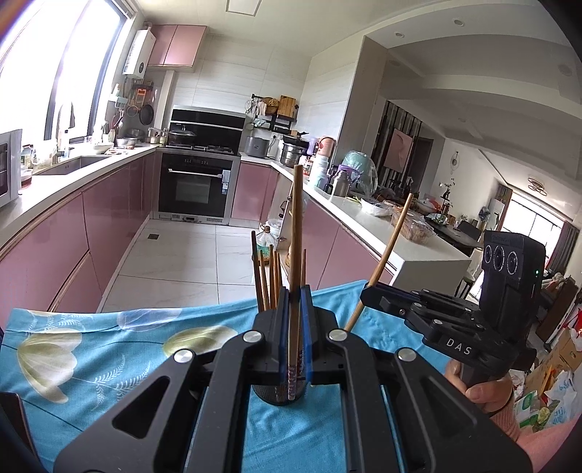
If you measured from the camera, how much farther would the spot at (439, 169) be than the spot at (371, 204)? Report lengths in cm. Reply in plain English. Close to 296.6 centimeters.
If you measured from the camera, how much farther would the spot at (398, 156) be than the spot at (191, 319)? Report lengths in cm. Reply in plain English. Close to 312.9 centimeters.
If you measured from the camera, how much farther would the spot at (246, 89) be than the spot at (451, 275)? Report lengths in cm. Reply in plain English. Close to 145.7 centimeters.
